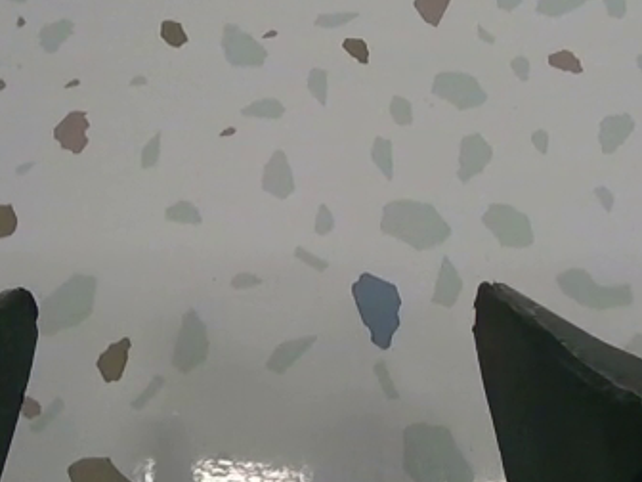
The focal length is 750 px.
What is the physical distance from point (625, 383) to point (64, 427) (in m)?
0.150

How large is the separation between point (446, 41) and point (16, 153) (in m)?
0.147

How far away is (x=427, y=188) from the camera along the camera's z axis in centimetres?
22.2

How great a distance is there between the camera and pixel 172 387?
201mm

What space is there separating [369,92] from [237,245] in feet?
0.219

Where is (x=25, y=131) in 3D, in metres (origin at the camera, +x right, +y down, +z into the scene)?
(-0.098, -0.037, 0.243)

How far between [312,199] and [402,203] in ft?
0.087

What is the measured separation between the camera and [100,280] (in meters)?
0.217

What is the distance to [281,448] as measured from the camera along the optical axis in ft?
0.631

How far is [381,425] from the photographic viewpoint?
193mm

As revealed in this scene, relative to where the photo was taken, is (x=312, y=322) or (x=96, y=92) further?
(x=96, y=92)

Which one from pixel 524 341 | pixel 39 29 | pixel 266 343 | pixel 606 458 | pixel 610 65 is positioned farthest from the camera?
pixel 39 29

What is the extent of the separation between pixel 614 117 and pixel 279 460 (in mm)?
141

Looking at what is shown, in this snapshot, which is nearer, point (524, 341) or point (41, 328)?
point (524, 341)

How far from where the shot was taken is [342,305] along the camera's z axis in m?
0.208

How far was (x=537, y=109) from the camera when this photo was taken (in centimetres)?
23.1

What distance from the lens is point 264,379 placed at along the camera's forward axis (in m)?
0.200

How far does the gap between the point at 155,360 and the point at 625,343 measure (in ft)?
0.408

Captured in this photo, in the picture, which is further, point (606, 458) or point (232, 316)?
point (232, 316)

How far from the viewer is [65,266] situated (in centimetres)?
21.9

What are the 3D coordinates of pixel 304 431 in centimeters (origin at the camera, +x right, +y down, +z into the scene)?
(-0.4, 4.8, 19.4)

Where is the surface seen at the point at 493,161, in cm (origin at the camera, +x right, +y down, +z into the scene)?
(5.2, -2.4, 22.4)

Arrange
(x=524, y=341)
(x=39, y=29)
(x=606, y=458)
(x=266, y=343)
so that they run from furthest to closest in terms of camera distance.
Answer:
(x=39, y=29) → (x=266, y=343) → (x=524, y=341) → (x=606, y=458)
